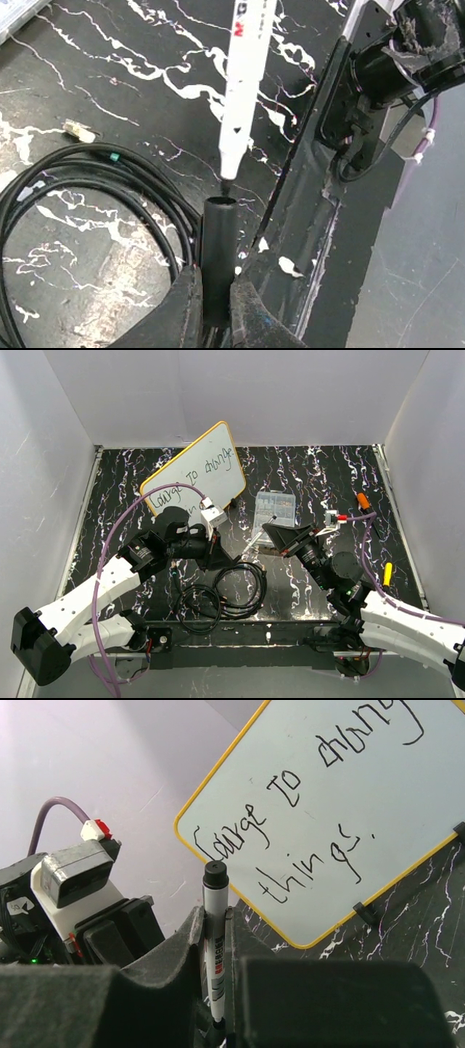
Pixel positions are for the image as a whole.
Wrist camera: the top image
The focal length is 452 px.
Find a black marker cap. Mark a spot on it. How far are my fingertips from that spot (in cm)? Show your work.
Where the fingertips would meet: at (215, 276), depth ~ 14.9 cm
Black marker cap: at (217, 244), depth ~ 14.1 cm
Forward = object depth - fingertip depth = 14.1 - 14.9 = -0.8 cm
Right of the fingertips ~ 0.1 cm
Down from the fingertips ~ -1.1 cm
Total distance = sqrt(forward**2 + right**2 + down**2) = sqrt((-0.8)**2 + 0.1**2 + (-1.1)**2) = 1.4 cm
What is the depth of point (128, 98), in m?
0.35
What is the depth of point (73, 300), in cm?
30.6
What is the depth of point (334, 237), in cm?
42.6
